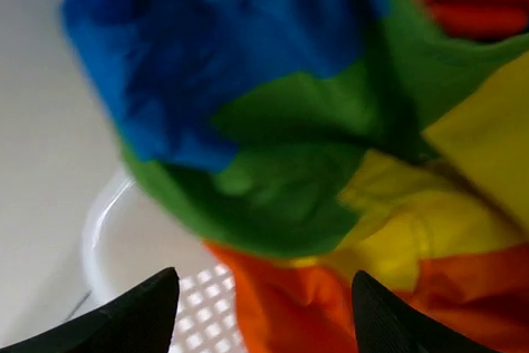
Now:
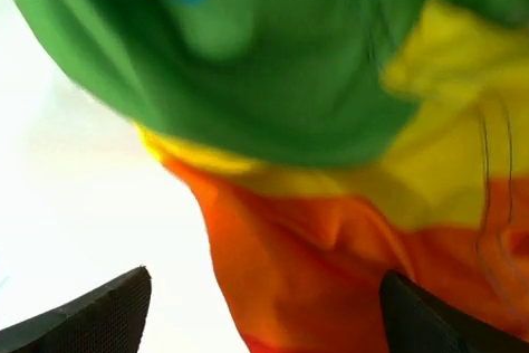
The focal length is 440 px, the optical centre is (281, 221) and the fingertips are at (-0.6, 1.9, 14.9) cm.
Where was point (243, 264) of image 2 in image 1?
[255, 319]
